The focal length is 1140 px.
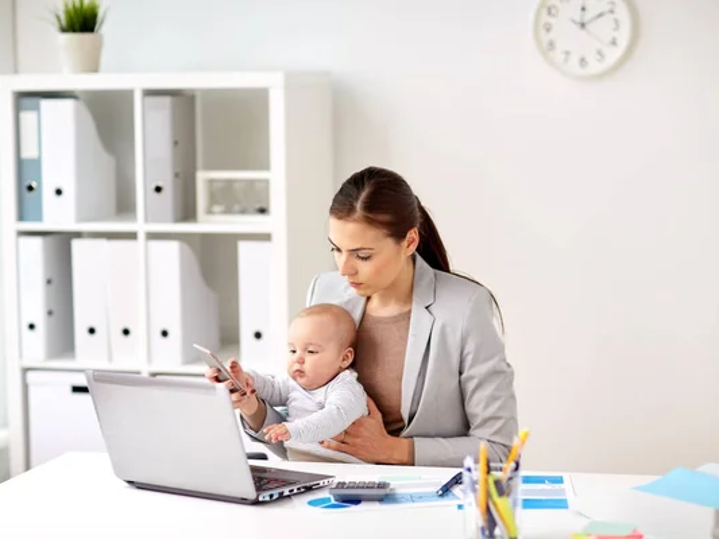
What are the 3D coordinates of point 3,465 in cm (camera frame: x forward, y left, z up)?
(402, 125, -69)

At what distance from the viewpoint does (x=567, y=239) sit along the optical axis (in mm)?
3761

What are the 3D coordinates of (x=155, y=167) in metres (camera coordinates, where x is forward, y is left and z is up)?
(3.63, 0.65, 0.32)

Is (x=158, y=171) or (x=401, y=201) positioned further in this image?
(x=158, y=171)

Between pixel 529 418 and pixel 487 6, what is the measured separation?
54.0 inches

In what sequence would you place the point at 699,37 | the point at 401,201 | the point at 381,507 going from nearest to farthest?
1. the point at 381,507
2. the point at 401,201
3. the point at 699,37

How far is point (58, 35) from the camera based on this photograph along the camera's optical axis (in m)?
3.86

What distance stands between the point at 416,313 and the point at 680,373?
55.5 inches

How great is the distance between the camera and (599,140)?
3.71 metres

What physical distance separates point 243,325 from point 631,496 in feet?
5.77

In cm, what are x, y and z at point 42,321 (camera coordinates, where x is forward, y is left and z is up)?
(375, 104, -17)

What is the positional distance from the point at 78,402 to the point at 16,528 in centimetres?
176

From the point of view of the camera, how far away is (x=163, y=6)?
396cm

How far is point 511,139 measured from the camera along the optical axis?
376cm

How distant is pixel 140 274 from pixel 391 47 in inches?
43.8

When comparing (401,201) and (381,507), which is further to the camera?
(401,201)

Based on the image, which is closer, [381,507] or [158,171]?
[381,507]

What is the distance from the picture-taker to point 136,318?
3.70 m

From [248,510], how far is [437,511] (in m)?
0.35

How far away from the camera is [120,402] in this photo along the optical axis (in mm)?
2187

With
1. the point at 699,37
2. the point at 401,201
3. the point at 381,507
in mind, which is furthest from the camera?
the point at 699,37

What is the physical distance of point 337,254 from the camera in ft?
8.55

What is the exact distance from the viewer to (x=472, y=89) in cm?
377
